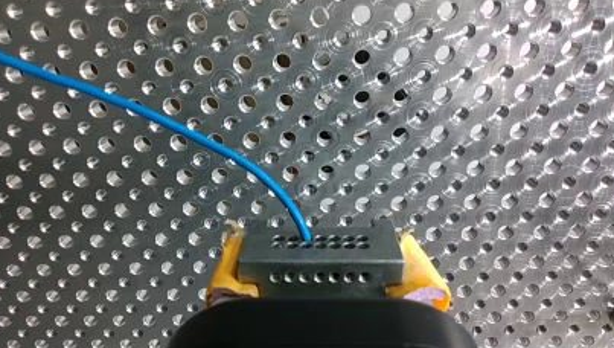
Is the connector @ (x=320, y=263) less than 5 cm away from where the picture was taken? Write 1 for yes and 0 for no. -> 0
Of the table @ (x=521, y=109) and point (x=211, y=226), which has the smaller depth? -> It's the table @ (x=521, y=109).
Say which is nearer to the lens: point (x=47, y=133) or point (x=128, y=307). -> Should be point (x=47, y=133).
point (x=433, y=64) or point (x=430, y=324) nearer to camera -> Point (x=430, y=324), by the look of it.
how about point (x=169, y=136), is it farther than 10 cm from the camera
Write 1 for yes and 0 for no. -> 1
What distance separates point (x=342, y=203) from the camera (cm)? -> The camera is 26.1 cm from point (x=342, y=203).
